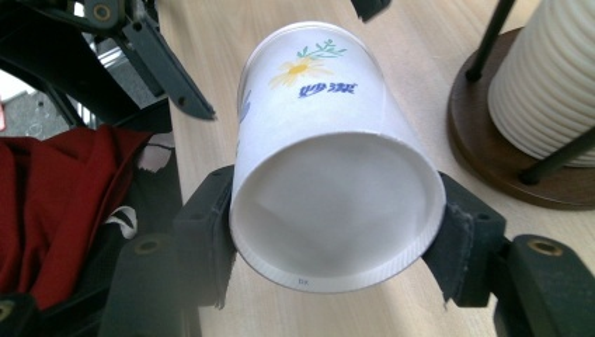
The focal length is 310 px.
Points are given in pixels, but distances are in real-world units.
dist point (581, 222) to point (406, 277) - 9 centimeters
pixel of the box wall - no box wall visible
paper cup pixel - (330, 153)
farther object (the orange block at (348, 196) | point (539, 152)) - no orange block in this image
